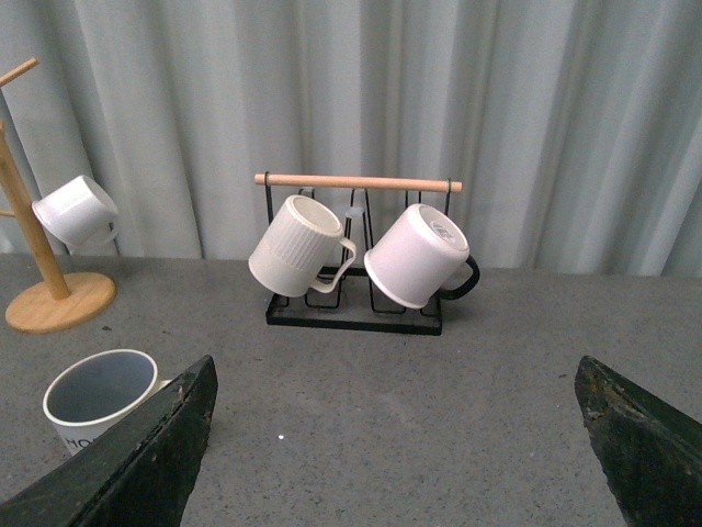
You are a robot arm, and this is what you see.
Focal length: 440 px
Is the gripper going to be short of the cup seen at (301, 238) even after moving 0.6 metres in the direction it points?
Answer:
Nope.
State the lateral offset of the cup seen at (301, 238) with respect to the gripper tips. In m, please.
Answer:
left: 0.065
